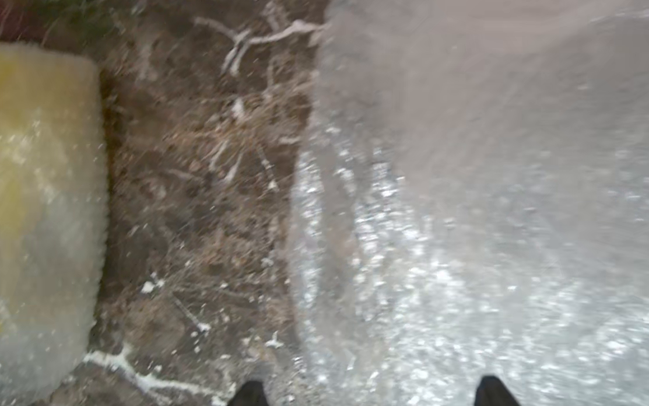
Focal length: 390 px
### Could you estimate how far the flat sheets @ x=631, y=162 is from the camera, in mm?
Depth: 195 millimetres.

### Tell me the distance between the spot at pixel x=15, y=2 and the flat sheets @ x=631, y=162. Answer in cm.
Straight line: 49 centimetres.

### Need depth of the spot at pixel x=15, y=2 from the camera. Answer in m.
Close to 0.37 metres.

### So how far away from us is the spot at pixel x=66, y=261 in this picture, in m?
I'd say 0.29 metres.

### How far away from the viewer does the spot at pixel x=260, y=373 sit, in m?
Close to 0.29 metres.

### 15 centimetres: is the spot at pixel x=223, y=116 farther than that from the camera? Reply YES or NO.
YES

